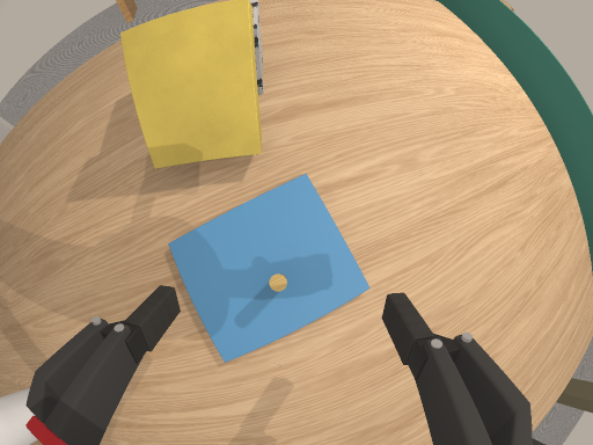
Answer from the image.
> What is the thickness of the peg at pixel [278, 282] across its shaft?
0.01 meters
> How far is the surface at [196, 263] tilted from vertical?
90 deg
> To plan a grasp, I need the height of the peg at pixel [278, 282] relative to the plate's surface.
0.03 meters
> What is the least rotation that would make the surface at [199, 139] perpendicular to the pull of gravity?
55 deg
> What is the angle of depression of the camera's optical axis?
77 deg
